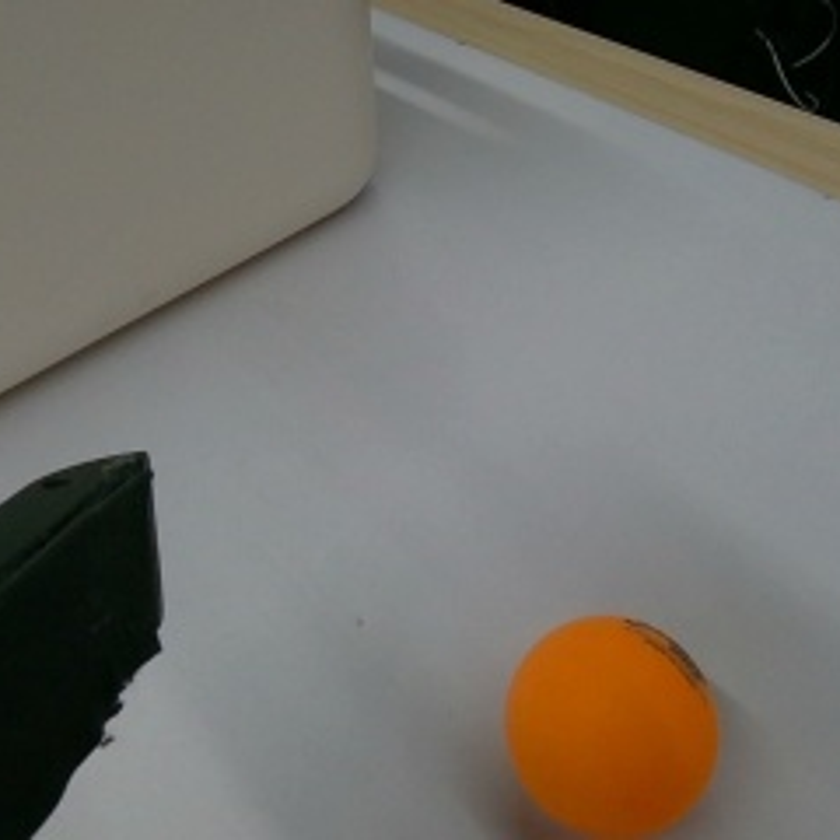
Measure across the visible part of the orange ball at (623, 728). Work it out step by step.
True span: about 3.9 cm
Edge pixels: (505, 728), (719, 728)
Span in the image = 719 - 505 = 214 px
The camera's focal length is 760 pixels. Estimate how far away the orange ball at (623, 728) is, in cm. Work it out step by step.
Depth = focal length * true span / span in the image = 760 * 3.9 / 214 = 13.9 cm
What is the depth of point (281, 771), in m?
0.162
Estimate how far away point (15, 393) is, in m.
0.235
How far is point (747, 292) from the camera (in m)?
0.256
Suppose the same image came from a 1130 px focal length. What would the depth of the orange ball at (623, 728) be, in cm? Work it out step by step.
Depth = focal length * true span / span in the image = 1130 * 3.9 / 214 = 20.6 cm
